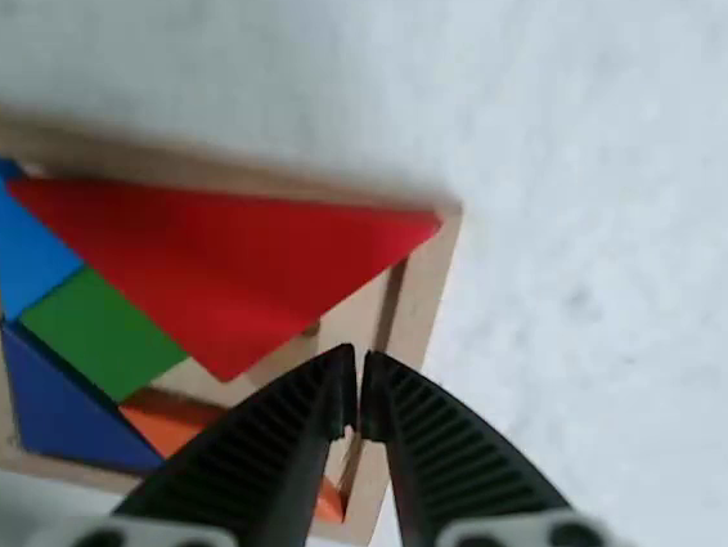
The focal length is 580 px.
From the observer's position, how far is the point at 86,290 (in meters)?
0.144

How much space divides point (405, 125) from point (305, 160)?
2.4 cm

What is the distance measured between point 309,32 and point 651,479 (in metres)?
0.152

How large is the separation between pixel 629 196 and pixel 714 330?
4.4cm

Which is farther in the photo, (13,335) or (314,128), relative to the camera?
(13,335)

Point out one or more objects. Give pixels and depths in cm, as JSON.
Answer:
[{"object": "green square", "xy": [103, 333], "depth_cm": 15.0}, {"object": "large red triangle", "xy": [232, 270], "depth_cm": 13.6}, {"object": "light blue triangle", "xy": [18, 250], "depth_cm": 14.1}, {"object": "dark blue triangle", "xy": [57, 411], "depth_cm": 16.8}]

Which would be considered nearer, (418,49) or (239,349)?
(418,49)

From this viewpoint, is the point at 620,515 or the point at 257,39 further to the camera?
the point at 620,515

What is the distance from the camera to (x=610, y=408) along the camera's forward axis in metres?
0.156

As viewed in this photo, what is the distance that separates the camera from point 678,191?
0.127 meters

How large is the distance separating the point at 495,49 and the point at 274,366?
0.097m

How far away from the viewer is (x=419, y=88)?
123 mm

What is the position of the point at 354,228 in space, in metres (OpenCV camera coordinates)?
(-0.002, -0.010, 0.131)

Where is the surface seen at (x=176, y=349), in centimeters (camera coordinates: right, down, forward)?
(-4.8, 1.9, 15.1)

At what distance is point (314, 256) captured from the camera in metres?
0.133

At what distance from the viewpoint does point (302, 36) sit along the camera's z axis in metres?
0.121

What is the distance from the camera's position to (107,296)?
0.472 ft

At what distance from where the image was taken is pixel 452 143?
12.7 centimetres
